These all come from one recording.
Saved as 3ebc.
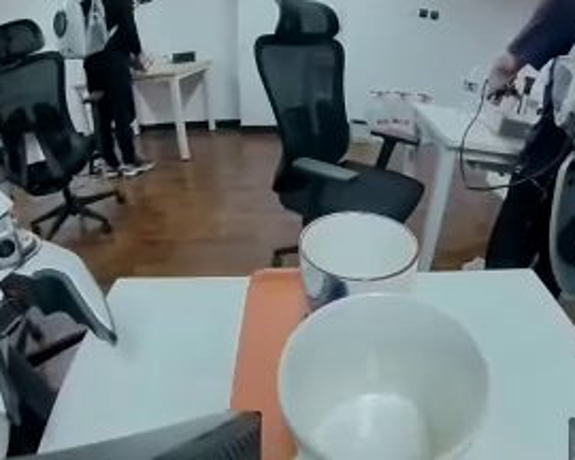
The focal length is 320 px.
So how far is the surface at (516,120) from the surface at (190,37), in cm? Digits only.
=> 386.4
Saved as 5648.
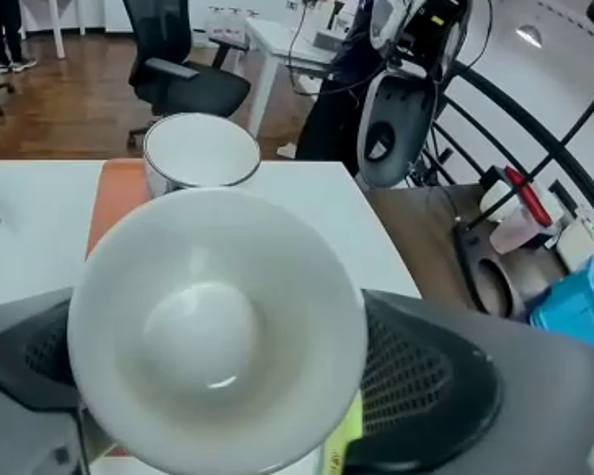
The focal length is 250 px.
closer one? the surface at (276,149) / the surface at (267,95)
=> surface at (267,95)
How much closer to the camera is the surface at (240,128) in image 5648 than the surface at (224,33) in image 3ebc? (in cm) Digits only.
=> 349.1
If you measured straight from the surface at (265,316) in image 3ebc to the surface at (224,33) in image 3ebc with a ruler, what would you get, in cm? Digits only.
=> 418.0
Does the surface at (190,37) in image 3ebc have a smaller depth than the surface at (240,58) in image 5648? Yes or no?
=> no
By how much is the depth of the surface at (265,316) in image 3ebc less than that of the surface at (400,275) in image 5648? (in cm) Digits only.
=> 10.4
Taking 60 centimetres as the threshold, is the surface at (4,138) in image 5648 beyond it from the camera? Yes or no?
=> yes
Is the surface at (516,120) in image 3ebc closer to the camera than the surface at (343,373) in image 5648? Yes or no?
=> no
